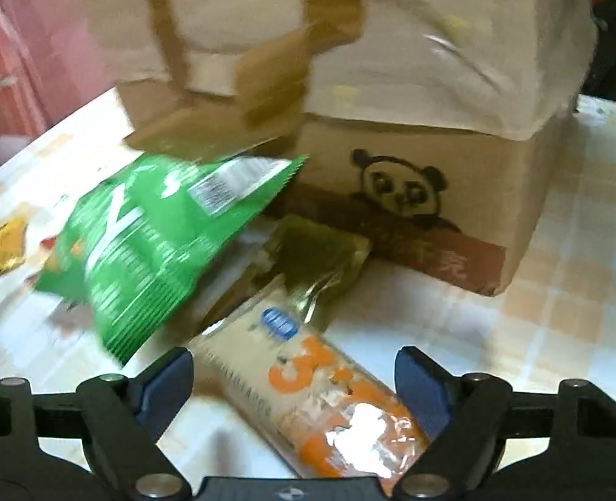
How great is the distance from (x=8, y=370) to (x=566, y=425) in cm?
28.0

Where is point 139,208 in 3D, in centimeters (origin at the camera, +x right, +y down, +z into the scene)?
(-7.3, -1.8, 18.5)

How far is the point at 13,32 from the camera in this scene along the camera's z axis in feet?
1.511

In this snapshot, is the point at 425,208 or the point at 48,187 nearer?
the point at 425,208

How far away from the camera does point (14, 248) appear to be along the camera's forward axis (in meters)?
0.309

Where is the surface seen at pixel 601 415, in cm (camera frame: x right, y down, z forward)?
(5.8, 3.2, 7.1)

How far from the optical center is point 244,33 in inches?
7.12

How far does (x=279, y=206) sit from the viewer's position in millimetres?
257

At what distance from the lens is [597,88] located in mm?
1066

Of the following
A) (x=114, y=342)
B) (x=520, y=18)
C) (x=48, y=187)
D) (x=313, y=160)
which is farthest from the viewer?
(x=48, y=187)

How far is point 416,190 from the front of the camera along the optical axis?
7.27 inches

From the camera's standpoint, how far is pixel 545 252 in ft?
0.690

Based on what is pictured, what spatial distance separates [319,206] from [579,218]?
5.81 inches

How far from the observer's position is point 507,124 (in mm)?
137

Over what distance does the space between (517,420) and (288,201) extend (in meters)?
0.187

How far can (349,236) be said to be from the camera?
22.5 cm

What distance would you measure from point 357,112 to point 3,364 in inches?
9.83

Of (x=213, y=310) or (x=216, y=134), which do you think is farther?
(x=213, y=310)

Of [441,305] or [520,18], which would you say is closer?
[520,18]

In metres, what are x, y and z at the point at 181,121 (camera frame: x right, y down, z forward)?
(-0.055, -0.057, 0.189)

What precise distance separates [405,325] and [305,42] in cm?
12.7

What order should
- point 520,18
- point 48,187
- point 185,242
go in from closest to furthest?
1. point 520,18
2. point 185,242
3. point 48,187

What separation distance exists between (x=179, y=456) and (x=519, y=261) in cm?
17.8
